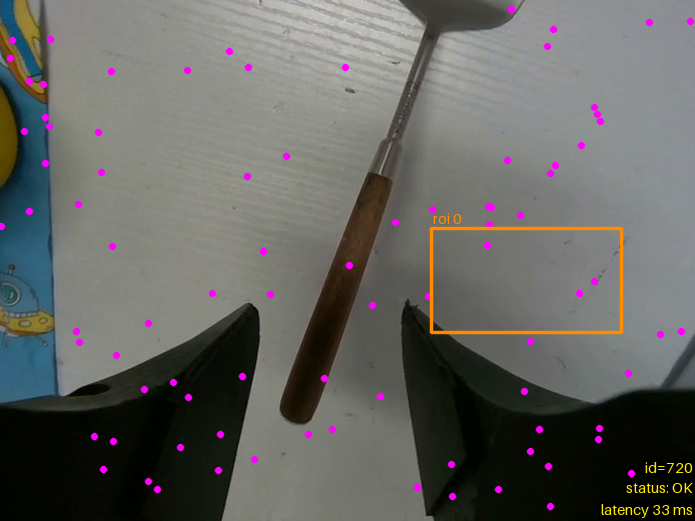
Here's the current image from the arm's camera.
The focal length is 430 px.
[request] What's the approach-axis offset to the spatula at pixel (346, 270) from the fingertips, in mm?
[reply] about 19 mm
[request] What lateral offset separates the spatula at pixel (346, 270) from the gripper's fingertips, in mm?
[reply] 5 mm right
